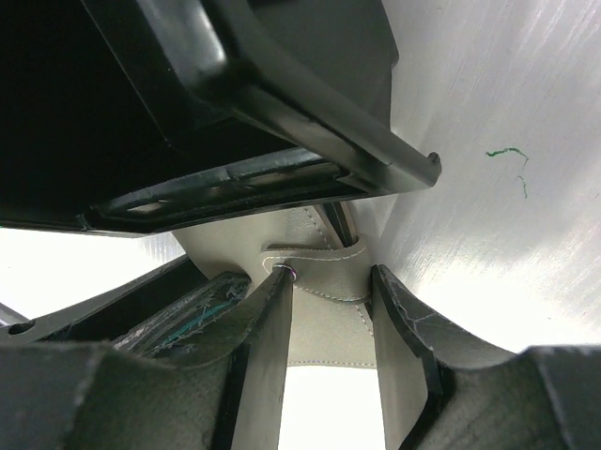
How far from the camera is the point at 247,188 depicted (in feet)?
0.374

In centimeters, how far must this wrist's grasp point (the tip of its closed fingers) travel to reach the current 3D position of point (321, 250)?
0.8

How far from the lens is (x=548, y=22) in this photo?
8.9cm

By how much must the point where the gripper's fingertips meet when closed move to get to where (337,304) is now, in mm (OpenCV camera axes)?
(4, 14, 9)

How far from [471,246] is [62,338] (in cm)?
16.0

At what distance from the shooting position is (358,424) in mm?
229

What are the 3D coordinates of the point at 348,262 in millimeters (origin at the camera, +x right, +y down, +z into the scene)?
(18, 13, 144)

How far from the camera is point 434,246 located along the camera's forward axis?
0.138 m

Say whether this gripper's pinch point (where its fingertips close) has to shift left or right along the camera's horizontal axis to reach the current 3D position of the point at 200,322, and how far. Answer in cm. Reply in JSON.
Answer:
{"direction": "left", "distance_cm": 5.0}

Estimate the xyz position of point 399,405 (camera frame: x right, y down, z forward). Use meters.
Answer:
(0.020, 0.037, 0.081)

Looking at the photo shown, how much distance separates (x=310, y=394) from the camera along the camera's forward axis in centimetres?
23.3

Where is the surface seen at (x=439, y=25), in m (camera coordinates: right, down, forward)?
(0.036, -0.051, 0.100)

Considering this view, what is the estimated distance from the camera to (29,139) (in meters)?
0.129

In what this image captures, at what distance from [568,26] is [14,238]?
1.101 ft

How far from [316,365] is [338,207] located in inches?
3.37

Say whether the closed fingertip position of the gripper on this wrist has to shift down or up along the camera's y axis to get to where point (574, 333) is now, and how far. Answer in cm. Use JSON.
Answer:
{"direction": "down", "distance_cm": 2.0}

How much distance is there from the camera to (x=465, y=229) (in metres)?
0.129

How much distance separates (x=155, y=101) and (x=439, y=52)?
4.18 inches

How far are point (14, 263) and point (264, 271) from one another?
25.0 centimetres

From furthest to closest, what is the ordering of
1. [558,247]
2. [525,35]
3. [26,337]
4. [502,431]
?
[26,337] > [558,247] > [525,35] > [502,431]

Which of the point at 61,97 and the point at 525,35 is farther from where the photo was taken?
the point at 61,97

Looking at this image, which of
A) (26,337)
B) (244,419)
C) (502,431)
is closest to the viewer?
(502,431)

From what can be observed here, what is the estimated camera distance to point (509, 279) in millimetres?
131

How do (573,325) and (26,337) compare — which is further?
(26,337)

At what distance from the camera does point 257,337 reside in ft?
0.274

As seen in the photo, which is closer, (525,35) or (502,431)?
(502,431)
